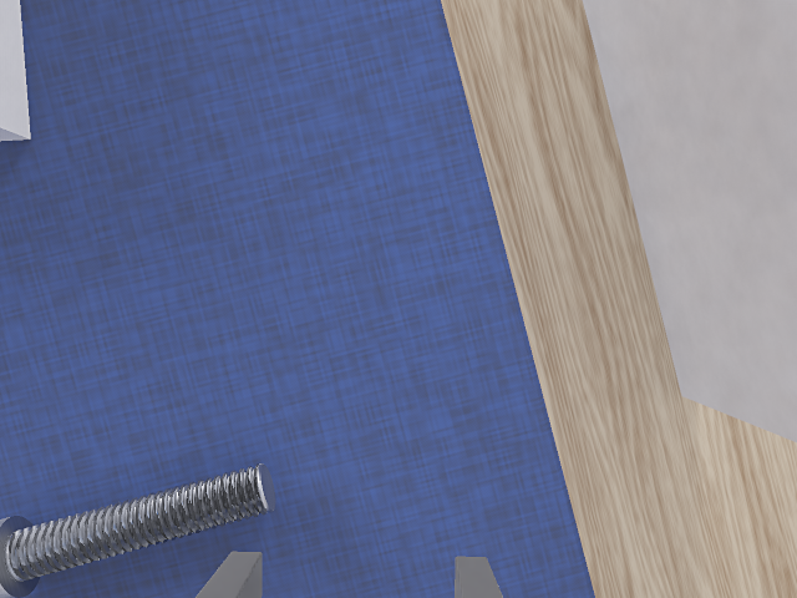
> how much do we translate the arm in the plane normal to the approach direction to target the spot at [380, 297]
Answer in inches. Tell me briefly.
Slide 0.1 in to the right and 2.5 in up.
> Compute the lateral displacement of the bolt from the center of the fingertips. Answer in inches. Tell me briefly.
2.9 in to the left, approximately.
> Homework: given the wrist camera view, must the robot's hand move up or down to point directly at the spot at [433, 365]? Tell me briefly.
Up, in its own frame.
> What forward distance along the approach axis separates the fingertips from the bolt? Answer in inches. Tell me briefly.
Estimated 2.2 in.
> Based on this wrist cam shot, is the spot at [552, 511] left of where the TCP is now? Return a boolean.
false
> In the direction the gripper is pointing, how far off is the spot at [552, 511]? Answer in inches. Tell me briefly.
3.0 in along the approach axis.
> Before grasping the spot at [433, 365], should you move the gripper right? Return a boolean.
true
